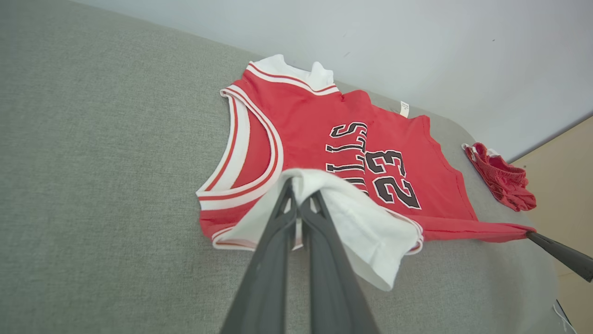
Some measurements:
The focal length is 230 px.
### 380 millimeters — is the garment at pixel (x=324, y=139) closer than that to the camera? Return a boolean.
true

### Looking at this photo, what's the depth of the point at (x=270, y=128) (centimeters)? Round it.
26 centimeters

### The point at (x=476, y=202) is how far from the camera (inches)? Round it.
16 inches

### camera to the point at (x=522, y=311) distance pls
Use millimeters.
311 millimeters

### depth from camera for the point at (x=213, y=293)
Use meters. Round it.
0.16 meters

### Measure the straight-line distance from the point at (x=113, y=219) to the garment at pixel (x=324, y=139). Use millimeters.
225 millimeters

